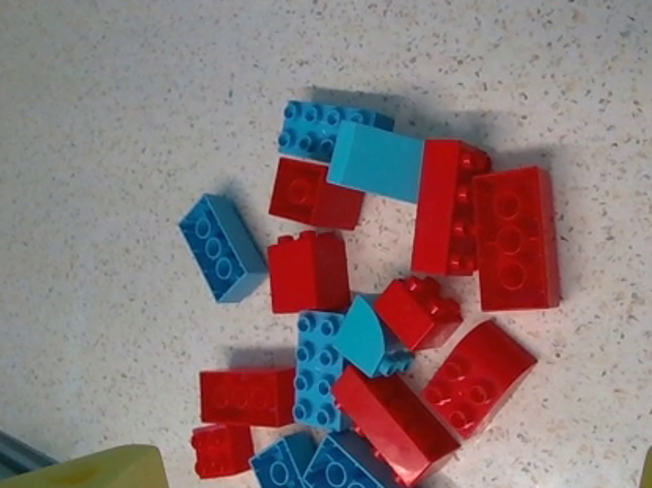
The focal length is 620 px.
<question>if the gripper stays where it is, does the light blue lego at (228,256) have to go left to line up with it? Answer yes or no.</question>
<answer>No</answer>
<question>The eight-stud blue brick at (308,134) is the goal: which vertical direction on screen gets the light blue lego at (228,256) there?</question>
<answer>up</answer>
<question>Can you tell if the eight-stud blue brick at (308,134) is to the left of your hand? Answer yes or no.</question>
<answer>Yes</answer>
